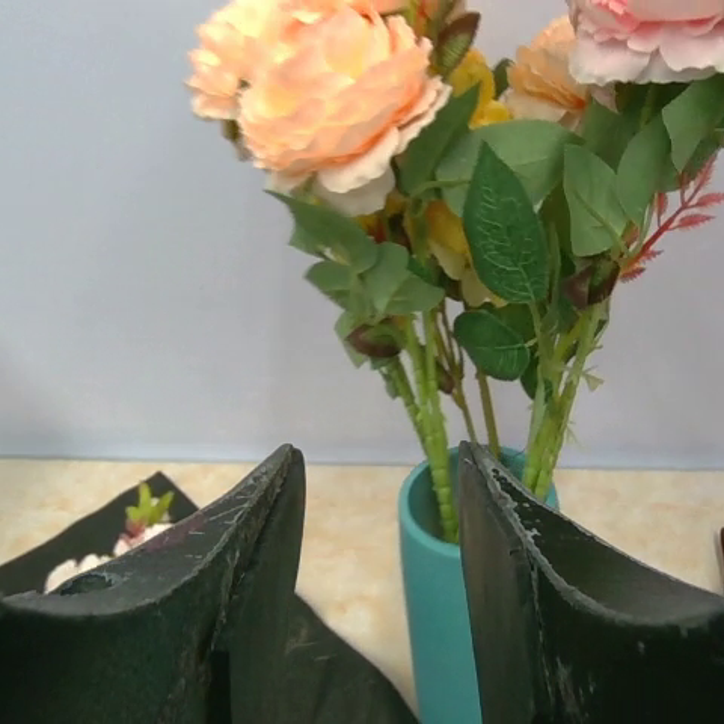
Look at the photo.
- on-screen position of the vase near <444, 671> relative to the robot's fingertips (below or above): Below.
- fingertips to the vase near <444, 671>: 8.5 inches.
